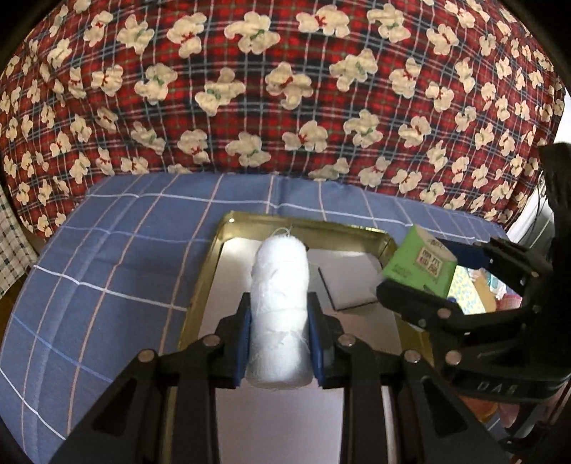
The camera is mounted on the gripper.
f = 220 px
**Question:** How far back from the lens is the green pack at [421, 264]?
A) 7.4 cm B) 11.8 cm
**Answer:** B

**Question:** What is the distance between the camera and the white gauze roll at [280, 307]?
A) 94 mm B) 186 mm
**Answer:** A

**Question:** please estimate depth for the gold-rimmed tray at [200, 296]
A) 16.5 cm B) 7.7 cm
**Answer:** A

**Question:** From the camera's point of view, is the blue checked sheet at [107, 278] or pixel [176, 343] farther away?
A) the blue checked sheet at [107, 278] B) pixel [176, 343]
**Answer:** A

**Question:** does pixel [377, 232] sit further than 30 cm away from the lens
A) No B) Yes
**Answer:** A

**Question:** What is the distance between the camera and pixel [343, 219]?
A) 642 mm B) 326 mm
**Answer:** B

